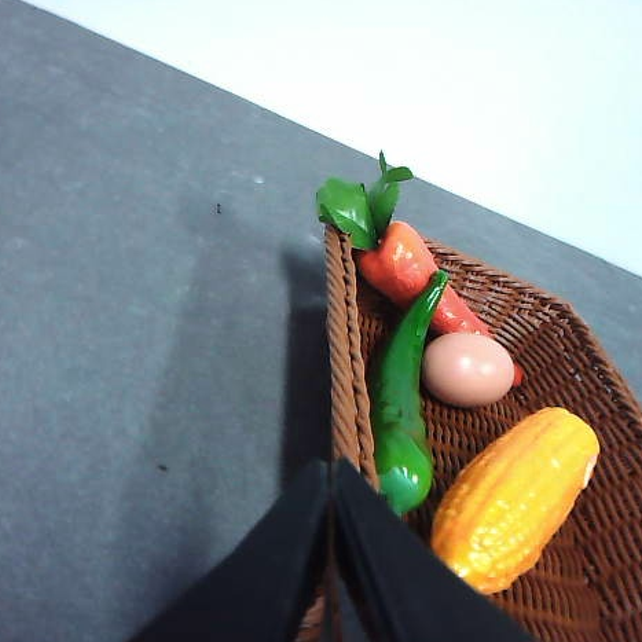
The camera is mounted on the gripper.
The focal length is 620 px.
Q: Distance of the brown wicker basket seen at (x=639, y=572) from the gripper fingertips?
A: About 24.4 cm
Q: Tell me the sideways distance I'd have to cover to line up with the green pepper.
A: Right: 3.0 cm
Q: Please estimate how far the green pepper lies ahead of the gripper tips along its pointing axis.
A: About 12.0 cm
